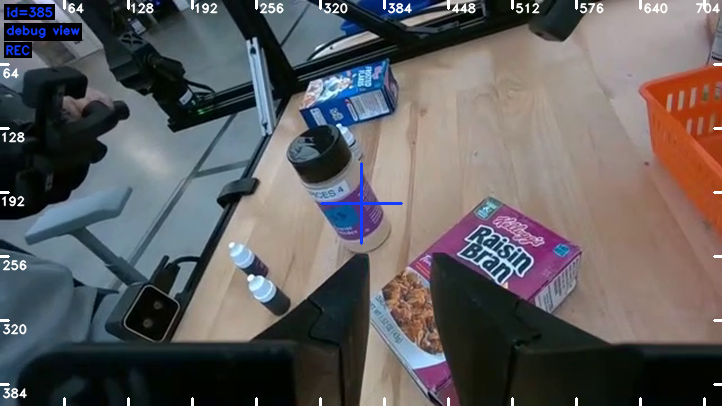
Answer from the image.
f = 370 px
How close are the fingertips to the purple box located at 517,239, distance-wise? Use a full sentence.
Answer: The purple box located at 517,239 lies roughly 14.7 centimeters from the fingertips.
